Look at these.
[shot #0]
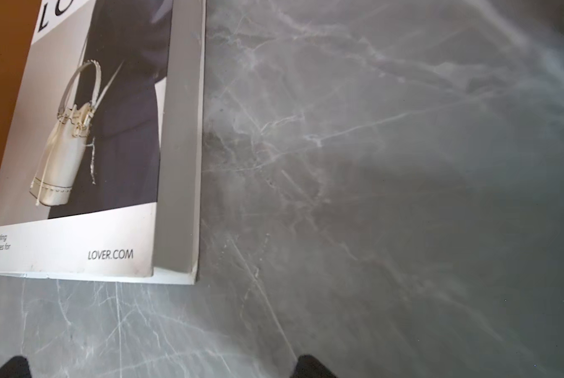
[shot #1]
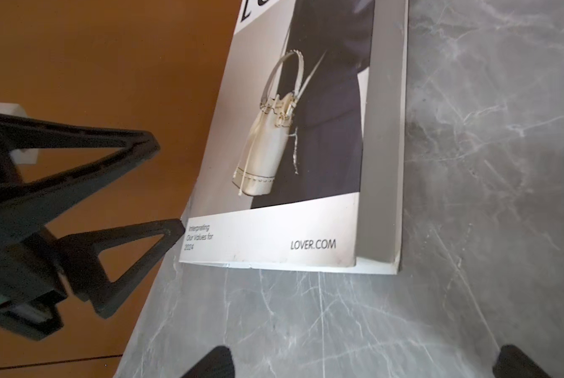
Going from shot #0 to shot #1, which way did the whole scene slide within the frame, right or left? right
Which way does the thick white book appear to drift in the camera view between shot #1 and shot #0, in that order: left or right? left
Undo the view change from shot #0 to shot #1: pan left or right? right
